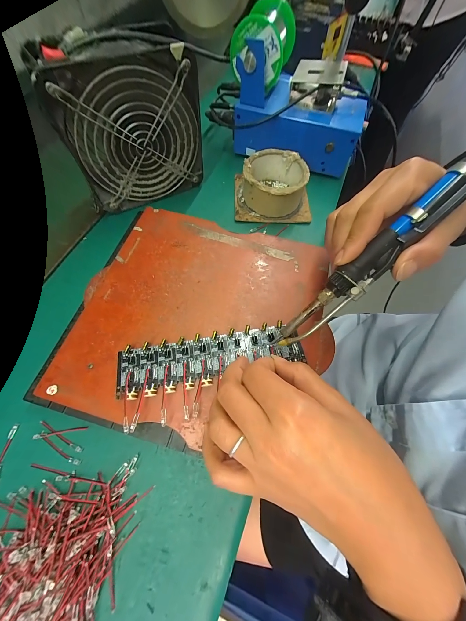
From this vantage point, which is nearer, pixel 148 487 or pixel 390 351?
pixel 148 487

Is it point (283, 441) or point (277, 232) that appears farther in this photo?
point (277, 232)

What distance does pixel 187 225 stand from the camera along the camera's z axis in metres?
0.269

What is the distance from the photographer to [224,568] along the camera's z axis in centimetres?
17.4

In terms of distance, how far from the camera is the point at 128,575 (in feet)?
0.563

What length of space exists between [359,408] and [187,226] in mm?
297

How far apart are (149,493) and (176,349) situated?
0.124m

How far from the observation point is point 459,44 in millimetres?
734

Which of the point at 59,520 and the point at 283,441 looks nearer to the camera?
the point at 283,441

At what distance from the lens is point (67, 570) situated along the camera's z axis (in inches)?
6.38

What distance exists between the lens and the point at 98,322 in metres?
0.217

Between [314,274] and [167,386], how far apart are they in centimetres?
18.7

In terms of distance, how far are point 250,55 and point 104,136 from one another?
0.201 m

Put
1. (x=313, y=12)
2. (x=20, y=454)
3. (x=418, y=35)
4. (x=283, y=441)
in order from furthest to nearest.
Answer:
(x=418, y=35), (x=313, y=12), (x=20, y=454), (x=283, y=441)

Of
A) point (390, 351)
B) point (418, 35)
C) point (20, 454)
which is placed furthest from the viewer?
point (418, 35)

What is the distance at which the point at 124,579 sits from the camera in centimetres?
17.0

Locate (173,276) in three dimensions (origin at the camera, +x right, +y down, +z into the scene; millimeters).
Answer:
(-64, -37, 240)

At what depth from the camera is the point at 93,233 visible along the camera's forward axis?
30.9 cm

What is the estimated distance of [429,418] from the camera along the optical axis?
0.167m

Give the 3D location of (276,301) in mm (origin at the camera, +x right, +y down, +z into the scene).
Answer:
(44, -9, 231)

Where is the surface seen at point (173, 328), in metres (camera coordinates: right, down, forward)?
(-0.057, 0.018, 0.216)

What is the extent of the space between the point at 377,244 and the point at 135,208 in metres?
0.311

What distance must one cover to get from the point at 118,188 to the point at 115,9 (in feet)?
2.855
